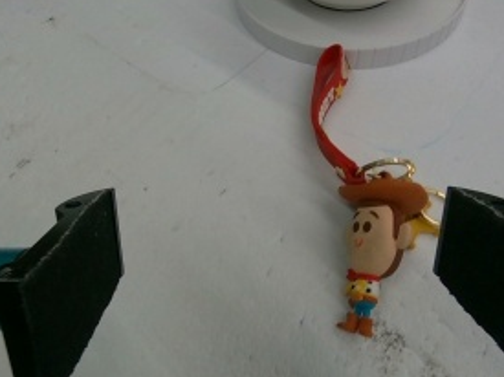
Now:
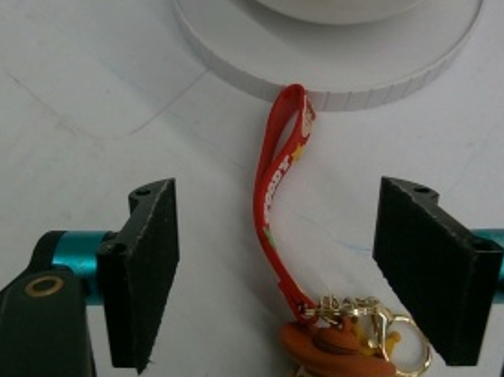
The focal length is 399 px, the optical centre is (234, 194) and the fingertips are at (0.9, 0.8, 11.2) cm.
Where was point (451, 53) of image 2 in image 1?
[449, 21]
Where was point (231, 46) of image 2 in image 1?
[285, 28]
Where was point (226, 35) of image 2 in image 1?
[280, 22]
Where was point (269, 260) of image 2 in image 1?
[322, 141]
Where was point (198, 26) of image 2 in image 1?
[259, 18]
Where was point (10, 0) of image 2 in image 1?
[121, 17]
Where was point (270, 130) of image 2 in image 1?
[318, 77]
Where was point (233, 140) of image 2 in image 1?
[291, 89]
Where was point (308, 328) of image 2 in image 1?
[360, 184]
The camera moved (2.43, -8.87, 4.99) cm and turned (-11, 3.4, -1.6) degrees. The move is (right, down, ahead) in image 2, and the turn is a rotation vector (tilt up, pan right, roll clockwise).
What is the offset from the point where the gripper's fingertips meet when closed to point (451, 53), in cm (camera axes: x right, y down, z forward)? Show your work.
Match in image 1: (449, 21)
Lens distortion: small
With the camera's turn undone = (449, 21) rotated by (11, -3.4, 1.6) degrees = (447, -65)
Parallax in y = -65 − 53 = -118 px
Pixels from centre = -65 − 194 = -259 px
Depth = (focal length × move down − pixels from centre × move ahead) / parallax = (399 × (-8.87) − (-259) × 4.99) / (-118) = (-3539.13 − (-1292.41)) / (-118) = -2246.72 / (-118) = 19.0 cm
Right of the camera = (x − centre x) × depth / focal length = (451 − 234) × 19.0 / 399 = 10.3 cm
Down from the camera = (y − centre y) × depth / focal length = (53 − 194) × 19.0 / 399 = -6.7 cm
Offset = (right, down, depth) − fingertips = (10.3, -6.7, 19.0) − (0.9, 0.8, 11.2) = (9.4, -7.5, 7.8) cm
Between the fingers? no
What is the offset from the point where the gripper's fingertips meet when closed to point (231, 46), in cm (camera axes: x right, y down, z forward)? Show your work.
Match in image 1: (285, 28)
Lens distortion: small
With the camera's turn undone = (285, 28) rotated by (11, -3.4, 1.6) degrees = (271, -68)
Parallax in y = -68 − 46 = -114 px
Pixels from centre = -68 − 194 = -262 px
Depth = (focal length × move down − pixels from centre × move ahead) / parallax = (399 × (-8.87) − (-262) × 4.99) / (-114) = (-3539.13 − (-1307.38)) / (-114) = -2231.75 / (-114) = 19.6 cm
Right of the camera = (x − centre x) × depth / focal length = (231 − 234) × 19.6 / 399 = -0.1 cm
Down from the camera = (y − centre y) × depth / focal length = (46 − 194) × 19.6 / 399 = -7.3 cm
Offset = (right, down, depth) − fingertips = (-0.1, -7.3, 19.6) − (0.9, 0.8, 11.2) = (-1.0, -8.1, 8.4) cm
Between the fingers? no
